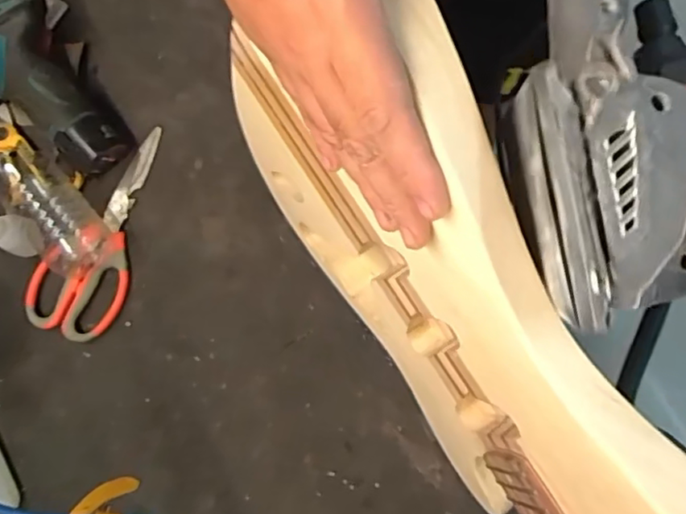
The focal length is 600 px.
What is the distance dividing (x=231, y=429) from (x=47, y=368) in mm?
177

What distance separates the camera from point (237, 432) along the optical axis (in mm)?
532

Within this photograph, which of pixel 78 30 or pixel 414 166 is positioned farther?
pixel 78 30

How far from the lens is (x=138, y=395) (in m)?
0.546

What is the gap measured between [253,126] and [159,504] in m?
0.322

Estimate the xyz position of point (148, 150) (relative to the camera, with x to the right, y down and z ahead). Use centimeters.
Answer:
(-18.4, -10.3, 57.8)

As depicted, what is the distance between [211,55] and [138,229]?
180mm

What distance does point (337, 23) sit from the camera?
22.8cm

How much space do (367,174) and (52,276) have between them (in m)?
0.401

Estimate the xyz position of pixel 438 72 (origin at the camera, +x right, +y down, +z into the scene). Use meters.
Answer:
(0.040, -0.077, 0.246)

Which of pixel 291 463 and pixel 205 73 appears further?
pixel 205 73

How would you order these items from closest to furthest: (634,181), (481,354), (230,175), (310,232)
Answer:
(634,181), (481,354), (310,232), (230,175)

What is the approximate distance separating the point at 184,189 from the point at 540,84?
410 mm

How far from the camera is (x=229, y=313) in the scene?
0.552 metres

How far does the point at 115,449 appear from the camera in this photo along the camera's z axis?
53.0cm

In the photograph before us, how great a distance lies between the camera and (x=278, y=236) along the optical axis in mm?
554

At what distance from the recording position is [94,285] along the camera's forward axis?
0.558 meters

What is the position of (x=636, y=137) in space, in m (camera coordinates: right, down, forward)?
(0.118, -0.048, 0.233)

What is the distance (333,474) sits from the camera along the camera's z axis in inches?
20.55

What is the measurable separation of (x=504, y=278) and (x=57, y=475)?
44.2cm

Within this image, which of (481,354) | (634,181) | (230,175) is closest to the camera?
(634,181)

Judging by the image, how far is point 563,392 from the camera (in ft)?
0.880

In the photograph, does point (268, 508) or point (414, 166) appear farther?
point (268, 508)
